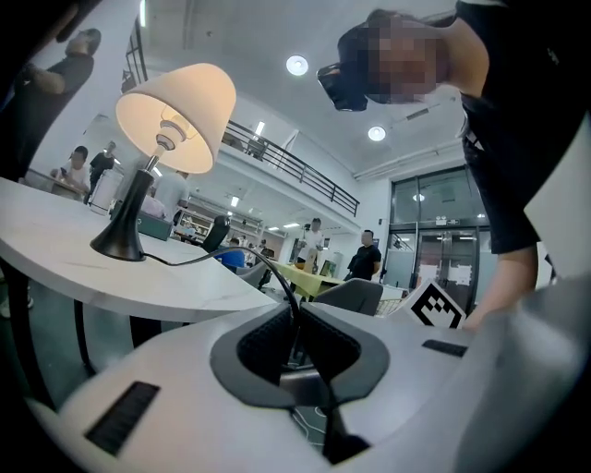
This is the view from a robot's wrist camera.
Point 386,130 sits 328 centimeters from the camera.
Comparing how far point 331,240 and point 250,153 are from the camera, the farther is point 331,240.
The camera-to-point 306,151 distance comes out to 413 centimeters.
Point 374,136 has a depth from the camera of 348 centimeters.
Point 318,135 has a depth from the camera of 415 centimeters.
